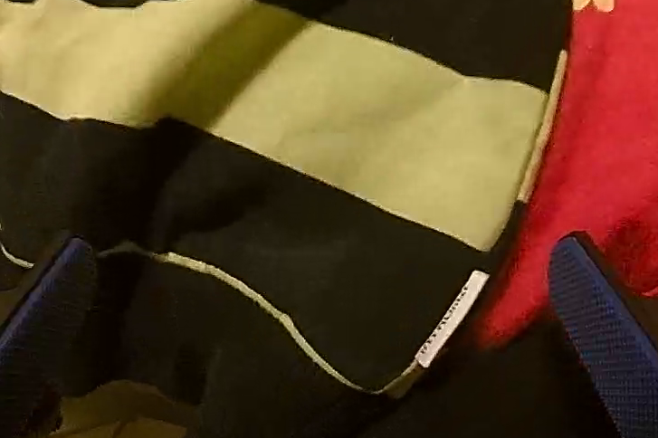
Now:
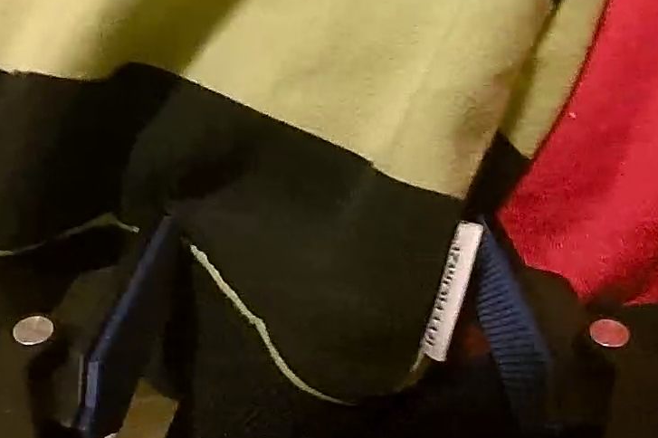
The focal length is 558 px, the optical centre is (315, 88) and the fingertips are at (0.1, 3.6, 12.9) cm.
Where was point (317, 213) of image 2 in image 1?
[324, 247]
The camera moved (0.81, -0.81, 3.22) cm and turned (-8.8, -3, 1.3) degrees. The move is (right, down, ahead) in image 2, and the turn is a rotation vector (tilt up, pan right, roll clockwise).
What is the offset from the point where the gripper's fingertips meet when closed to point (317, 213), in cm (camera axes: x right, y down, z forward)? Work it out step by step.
Same point in image 1: (324, 247)
Lens distortion: small
Without the rotation = (324, 247) rotated by (8.8, 3, -1.3) degrees = (355, 157)
Disparity in y = 157 − 213 = -56 px
Pixels from centre = 157 − 88 = 69 px
Depth = (focal length × move down − pixels from centre × move ahead) / disparity = (558 × (-0.81) − 69 × 3.22) / (-56) = (-451.98 − 222.18) / (-56) = -674.16 / (-56) = 12.0 cm
Right of the camera = (x − centre x) × depth / focal length = (317 − 315) × 12.0 / 558 = 0.0 cm
Down from the camera = (y − centre y) × depth / focal length = (213 − 88) × 12.0 / 558 = 2.7 cm
From the fingertips = (right, down, depth) − fingertips = (0.0, 2.7, 12.0) − (0.1, 3.6, 12.9) = (-0.1, -0.9, -0.9) cm
Would the fingertips close on that exact spot? maybe
